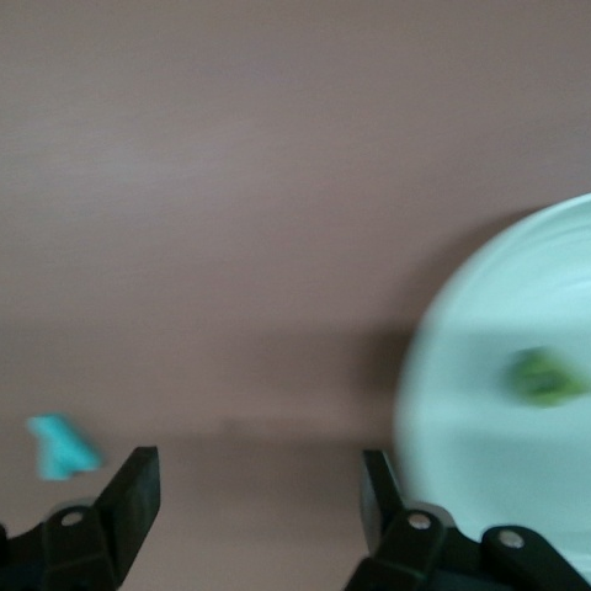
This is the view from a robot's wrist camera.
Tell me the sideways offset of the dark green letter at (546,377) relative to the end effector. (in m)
0.129 m to the right

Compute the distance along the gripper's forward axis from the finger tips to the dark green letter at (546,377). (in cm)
Approximately 5.8 cm

